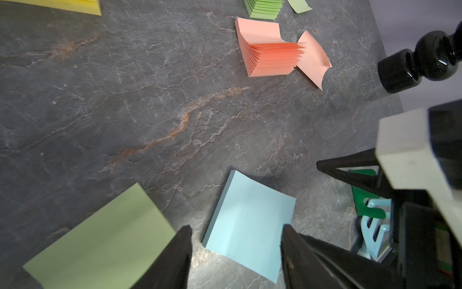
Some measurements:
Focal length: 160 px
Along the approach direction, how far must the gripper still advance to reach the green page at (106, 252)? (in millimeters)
12
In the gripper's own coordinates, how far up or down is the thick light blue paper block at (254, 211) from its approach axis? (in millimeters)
down: 50
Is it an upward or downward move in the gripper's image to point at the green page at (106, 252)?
down
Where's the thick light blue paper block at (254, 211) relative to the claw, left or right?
right
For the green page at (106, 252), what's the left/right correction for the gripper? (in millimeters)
left: 95
